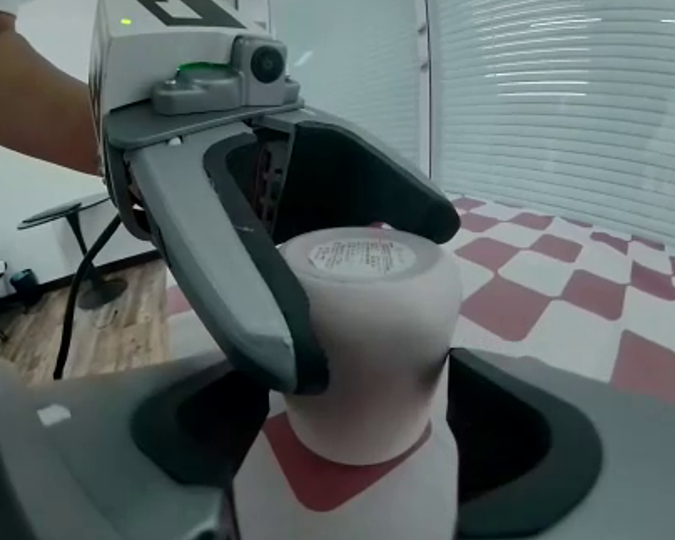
Q1. Estimate depth: the surface at (321, 124). Roughly is fine.
A1. about 11 cm

Q2. Please determine how far apart the surface at (269, 183) and the surface at (321, 124) are. Roughly is fine.
A2. about 4 cm

Q3. Which has the larger distance to the camera, the surface at (522, 270) or the surface at (298, 40)?
A3. the surface at (298, 40)

Q4. How far is the surface at (582, 346) from me, looking through this camera? Roughly is fine.
A4. about 14 cm

